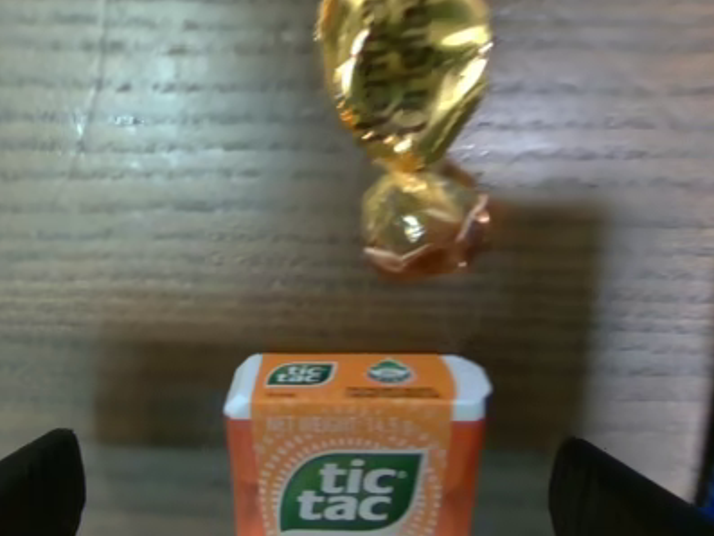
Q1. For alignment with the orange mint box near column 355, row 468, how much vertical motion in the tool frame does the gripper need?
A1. Up: 1.0 cm

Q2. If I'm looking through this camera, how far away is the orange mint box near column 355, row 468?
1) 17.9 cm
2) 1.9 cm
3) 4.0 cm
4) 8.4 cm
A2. 4

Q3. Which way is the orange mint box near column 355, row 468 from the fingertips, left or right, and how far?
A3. Right: 0.8 cm

